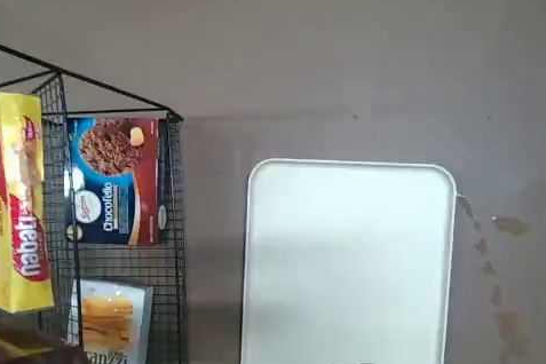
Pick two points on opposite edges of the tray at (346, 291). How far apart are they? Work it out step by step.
Real size ≈ 27.3 cm
Opposite edges: (243, 299), (447, 307)
Apparent size = √((447 − 243)² + (307 − 299)²) = 204 px
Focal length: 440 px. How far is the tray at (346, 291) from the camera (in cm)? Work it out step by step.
Depth = focal length × real size ÷ apparent size = 440 × 27.3 ÷ 204 = 58.9 cm
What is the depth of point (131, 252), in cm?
61.4
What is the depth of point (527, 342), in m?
0.581
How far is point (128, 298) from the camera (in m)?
0.568
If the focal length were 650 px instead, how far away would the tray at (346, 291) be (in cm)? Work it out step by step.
Depth = focal length × real size ÷ apparent size = 650 × 27.3 ÷ 204 = 87.0 cm
